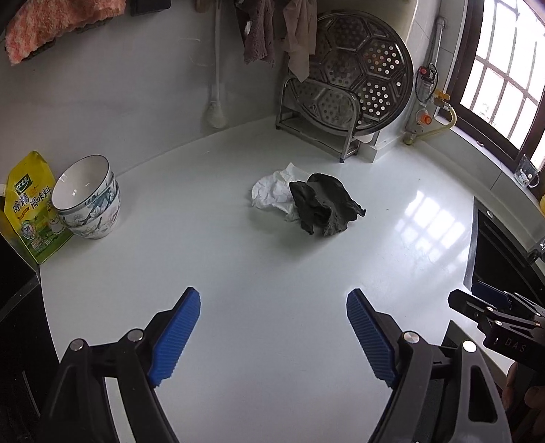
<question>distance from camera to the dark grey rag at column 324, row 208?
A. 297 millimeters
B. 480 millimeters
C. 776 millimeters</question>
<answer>A. 297 millimeters</answer>
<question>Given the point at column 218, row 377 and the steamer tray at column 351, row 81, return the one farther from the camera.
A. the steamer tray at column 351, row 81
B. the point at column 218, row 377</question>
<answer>A. the steamer tray at column 351, row 81</answer>
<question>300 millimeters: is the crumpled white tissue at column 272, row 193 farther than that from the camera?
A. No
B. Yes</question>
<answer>B. Yes</answer>
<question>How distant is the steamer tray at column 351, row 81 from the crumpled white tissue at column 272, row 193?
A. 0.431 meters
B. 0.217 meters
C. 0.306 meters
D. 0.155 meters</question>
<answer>C. 0.306 meters</answer>
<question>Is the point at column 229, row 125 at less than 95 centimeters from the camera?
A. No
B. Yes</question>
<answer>B. Yes</answer>
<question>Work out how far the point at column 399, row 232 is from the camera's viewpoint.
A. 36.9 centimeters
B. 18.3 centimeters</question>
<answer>A. 36.9 centimeters</answer>
